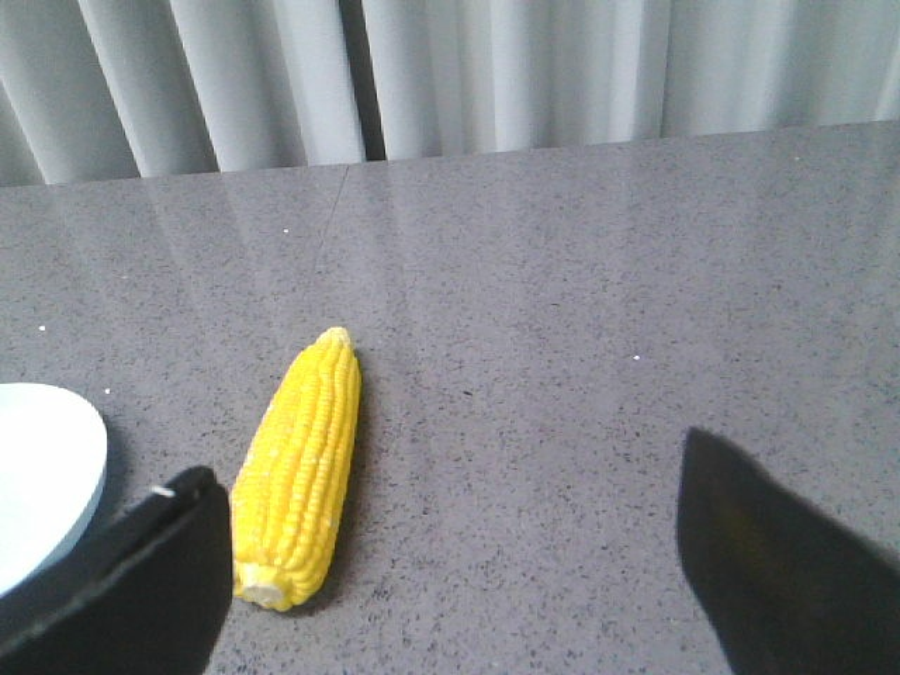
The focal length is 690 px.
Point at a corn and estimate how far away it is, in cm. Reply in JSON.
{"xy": [288, 491], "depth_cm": 30.6}
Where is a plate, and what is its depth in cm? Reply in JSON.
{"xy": [51, 429], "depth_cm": 40.8}
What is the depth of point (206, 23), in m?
0.650
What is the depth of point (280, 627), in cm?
30.4
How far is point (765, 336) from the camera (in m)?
0.431
